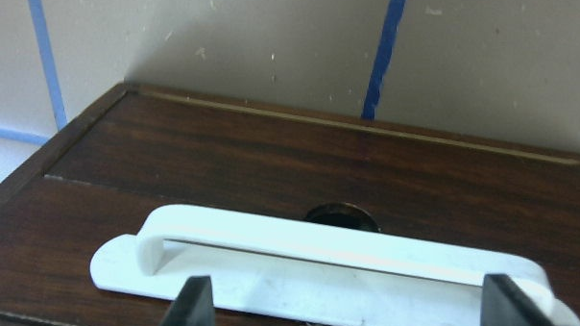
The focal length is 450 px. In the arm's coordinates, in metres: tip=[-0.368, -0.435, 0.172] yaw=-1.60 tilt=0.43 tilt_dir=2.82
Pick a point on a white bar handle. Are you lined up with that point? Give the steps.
White bar handle: at (336, 249)
Where the gripper would land: (350, 247)
Offset right in the image ≈ -0.005 m
Offset up in the image ≈ -0.001 m
Image right, in the arm's axes = (cos(yaw), sin(yaw)) = (cos(-1.60), sin(-1.60)) = (-0.029, -1.000)
Image up, in the arm's axes = (-sin(yaw), cos(yaw)) = (1.000, -0.029)
Move = offset right · image right + offset up · image up = -0.005 · (-0.029, -1.000) + (-0.001) · (1.000, -0.029) = (-0.001, 0.005) m
New position = tip + move = (-0.368, -0.435) + (-0.001, 0.005) = (-0.369, -0.430) m
Length of the move = √((-0.001)² + 0.005²) = 0.005 m
Lined up (within 0.02 m)? 0.005 < 0.02, so yes
